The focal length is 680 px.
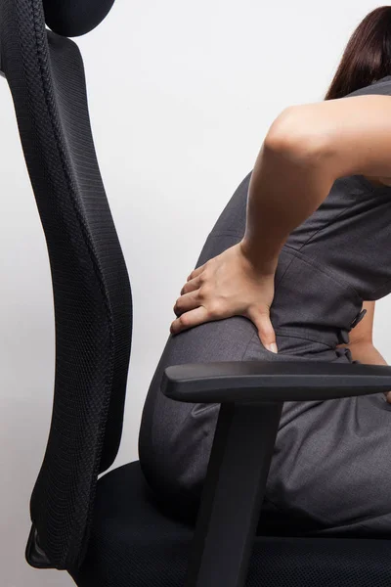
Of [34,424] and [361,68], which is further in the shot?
[34,424]

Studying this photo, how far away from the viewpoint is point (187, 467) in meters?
0.65

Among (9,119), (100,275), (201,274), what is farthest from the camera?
(9,119)

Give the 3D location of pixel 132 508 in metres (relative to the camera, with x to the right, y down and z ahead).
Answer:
(-0.07, 0.22, 0.70)

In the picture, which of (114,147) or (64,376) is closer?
(64,376)

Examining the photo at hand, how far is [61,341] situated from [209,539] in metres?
0.22

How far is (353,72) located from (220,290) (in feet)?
1.33

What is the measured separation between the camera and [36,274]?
156 cm

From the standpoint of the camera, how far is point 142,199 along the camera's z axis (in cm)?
159

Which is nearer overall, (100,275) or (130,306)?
(100,275)

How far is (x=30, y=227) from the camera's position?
61.1 inches

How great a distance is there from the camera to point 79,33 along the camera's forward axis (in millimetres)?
653

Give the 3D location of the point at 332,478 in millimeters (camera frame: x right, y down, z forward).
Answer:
(127, 172, 630)

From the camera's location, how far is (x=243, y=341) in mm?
699

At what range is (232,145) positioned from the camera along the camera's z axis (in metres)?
1.62

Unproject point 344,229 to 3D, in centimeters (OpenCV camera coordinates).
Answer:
(16, -7, 72)

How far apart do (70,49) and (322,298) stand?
403mm

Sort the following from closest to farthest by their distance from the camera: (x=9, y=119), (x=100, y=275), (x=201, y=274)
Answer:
(x=100, y=275) → (x=201, y=274) → (x=9, y=119)

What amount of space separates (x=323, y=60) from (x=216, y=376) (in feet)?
4.47

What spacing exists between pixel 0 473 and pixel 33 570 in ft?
0.75

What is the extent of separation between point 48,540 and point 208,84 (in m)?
1.23

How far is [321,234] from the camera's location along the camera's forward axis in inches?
28.7

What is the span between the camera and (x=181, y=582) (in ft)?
1.98
